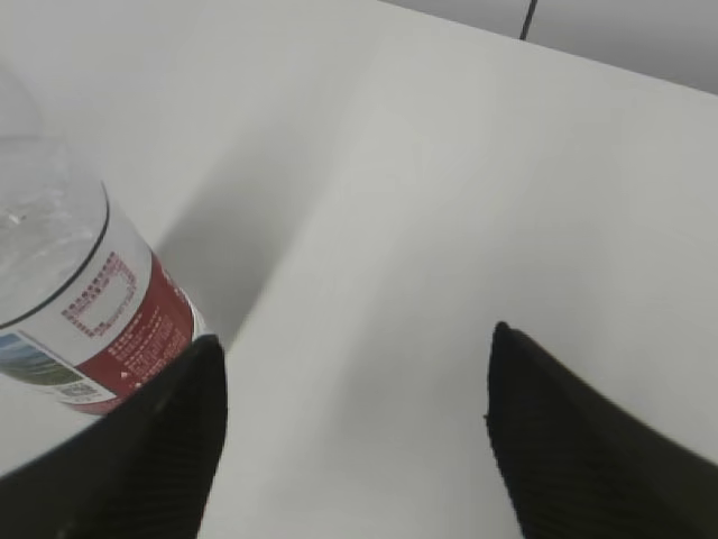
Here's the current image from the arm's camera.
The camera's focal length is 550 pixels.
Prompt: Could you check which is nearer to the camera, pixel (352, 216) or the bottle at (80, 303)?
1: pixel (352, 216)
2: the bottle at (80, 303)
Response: 2

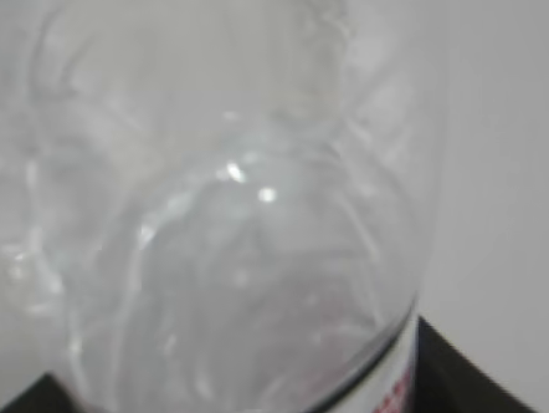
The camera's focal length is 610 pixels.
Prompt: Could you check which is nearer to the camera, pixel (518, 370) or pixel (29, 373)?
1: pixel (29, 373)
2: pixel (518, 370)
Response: 1

